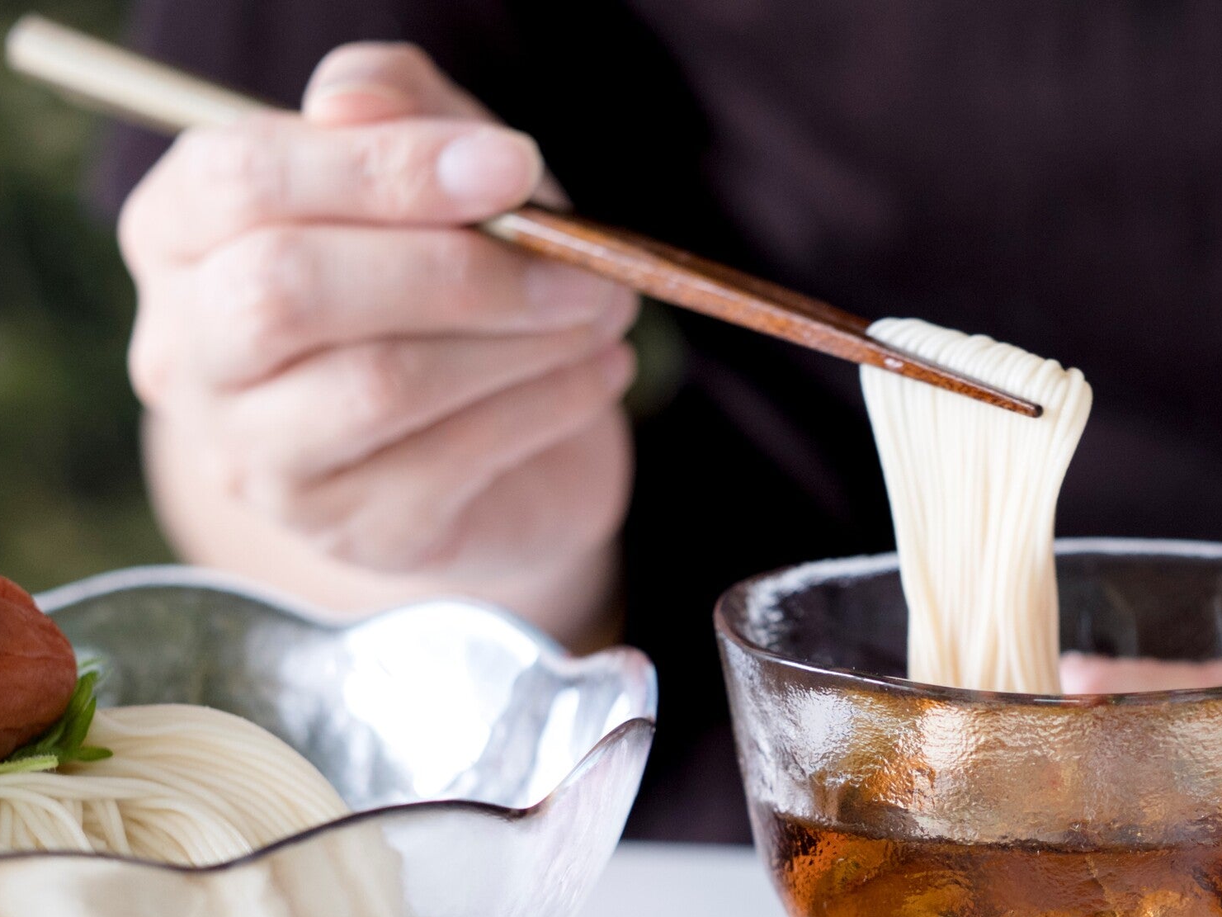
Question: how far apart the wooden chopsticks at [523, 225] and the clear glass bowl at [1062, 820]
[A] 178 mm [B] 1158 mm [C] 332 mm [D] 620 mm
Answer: [A] 178 mm

